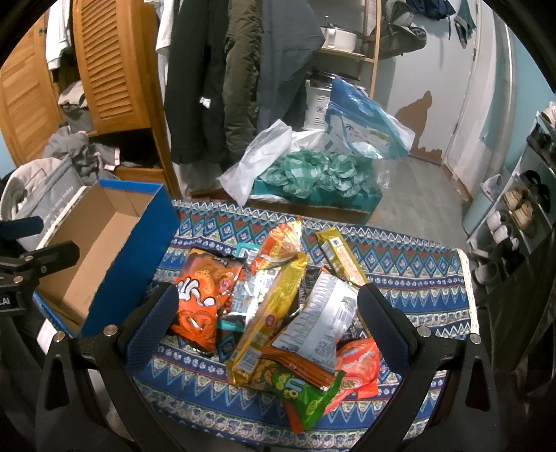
Where in the image do you see a white-backed bag, and how far from the camera (in centimetres)? -> (320, 316), 22.1 cm
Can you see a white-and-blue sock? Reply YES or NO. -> NO
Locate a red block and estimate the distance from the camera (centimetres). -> There isn't a red block in this view.
So how far away from us is the orange bag located at (202, 299) in this picture? Answer in a sentence. -> The orange bag located at (202, 299) appears at a camera distance of 27.7 cm.
Tell which is farther away: the spot at (262, 131) or the green packet. Answer in a sentence. -> Out of the spot at (262, 131) and the green packet, the one further from the camera is the spot at (262, 131).
